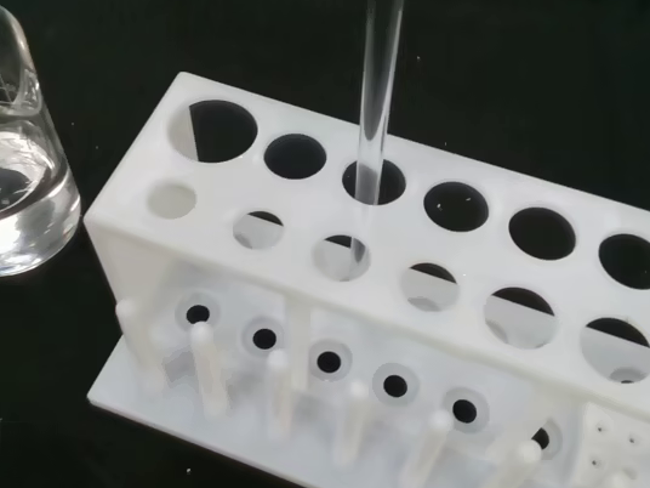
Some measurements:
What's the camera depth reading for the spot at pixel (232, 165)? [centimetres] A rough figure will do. 25 cm
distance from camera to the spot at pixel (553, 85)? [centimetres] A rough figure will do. 40 cm
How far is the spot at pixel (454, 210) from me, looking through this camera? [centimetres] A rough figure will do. 35 cm
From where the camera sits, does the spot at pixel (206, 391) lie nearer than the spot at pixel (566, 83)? Yes
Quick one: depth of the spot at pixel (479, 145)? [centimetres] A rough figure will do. 38 cm
